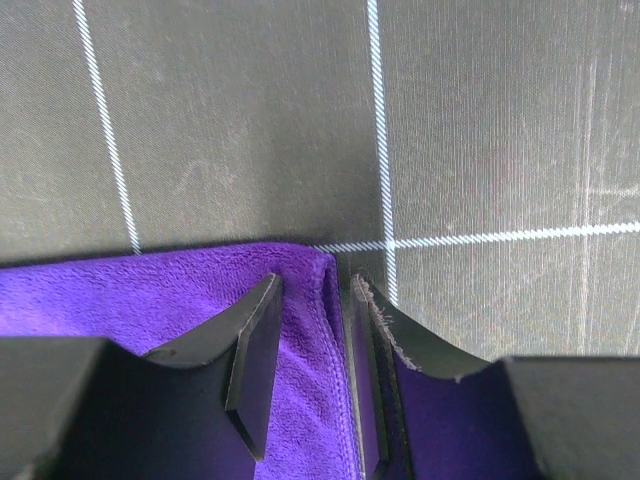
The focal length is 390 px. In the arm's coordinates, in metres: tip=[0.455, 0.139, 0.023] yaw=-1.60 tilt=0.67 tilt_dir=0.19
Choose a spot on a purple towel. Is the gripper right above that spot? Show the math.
Purple towel: pixel (143, 300)
Where the gripper would land: (314, 286)
Gap right in the picture: about -0.076 m
Gap up in the picture: about -0.012 m
Picture right, in the arm's axes = (cos(yaw), sin(yaw)) = (cos(-1.60), sin(-1.60)) = (-0.029, -1.000)
Picture up, in the arm's axes = (-sin(yaw), cos(yaw)) = (1.000, -0.029)
Move = gap right * picture right + gap up * picture up = -0.076 * (-0.029, -1.000) + (-0.012) * (1.000, -0.029) = (-0.010, 0.076) m
Target = tip + move = (0.455, 0.139) + (-0.010, 0.076) = (0.445, 0.215) m
Distance to move = sqrt((-0.010)^2 + 0.076^2) = 0.077 m
Lined up (within 0.02 m)? 0.077 >= 0.02, so no
